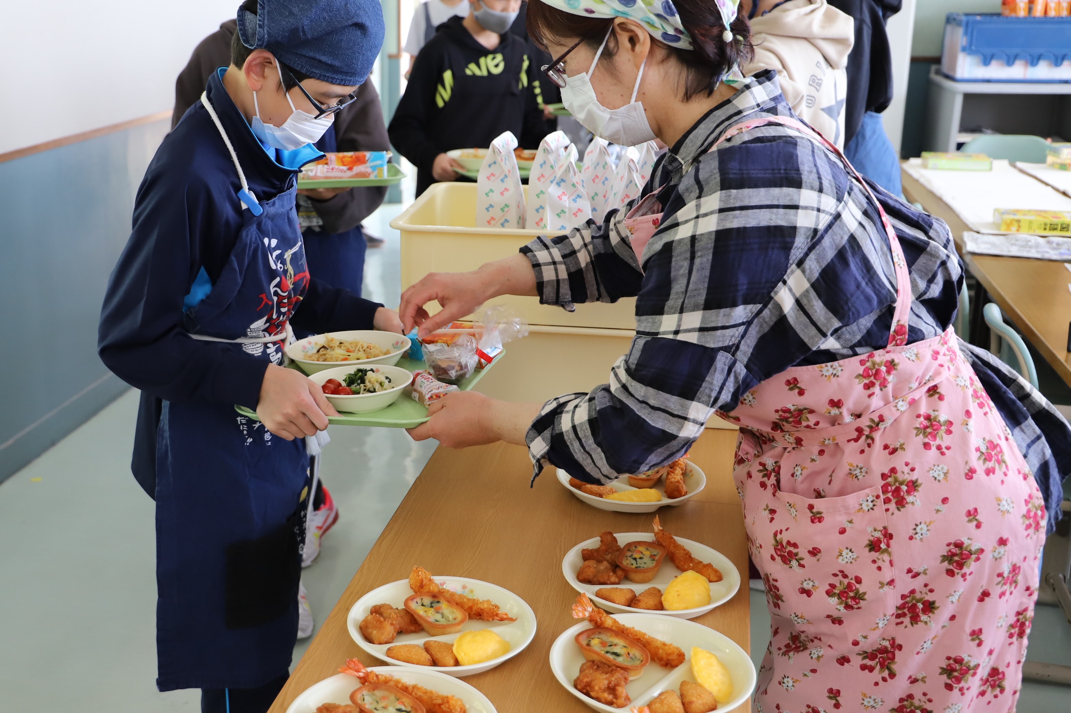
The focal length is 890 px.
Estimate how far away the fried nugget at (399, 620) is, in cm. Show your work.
Edges: (377, 604), (418, 631)
Real size: about 6.3 cm
Apparent size = sqrt((418 - 377)^2 + (631 - 604)^2) = 49 px
Depth = focal length * real size / apparent size = 890 * 6.3 / 49 = 114.4 cm
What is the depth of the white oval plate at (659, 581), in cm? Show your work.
Edges: (562, 568), (741, 581)
Real size: about 25.5 cm
Apparent size = sqrt((741 - 562)^2 + (581 - 568)^2) = 179 px
Depth = focal length * real size / apparent size = 890 * 25.5 / 179 = 126.8 cm
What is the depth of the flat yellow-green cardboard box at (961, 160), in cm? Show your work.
Edges: (921, 160), (992, 161)
Real size: about 34.4 cm
Apparent size = sqrt((992 - 921)^2 + (161 - 160)^2) = 71 px
Depth = focal length * real size / apparent size = 890 * 34.4 / 71 = 431.2 cm
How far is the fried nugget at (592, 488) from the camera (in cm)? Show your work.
Edges: (568, 480), (616, 492)
Real size: about 8.4 cm
Apparent size = sqrt((616 - 568)^2 + (492 - 480)^2) = 49 px
Depth = focal length * real size / apparent size = 890 * 8.4 / 49 = 152.6 cm
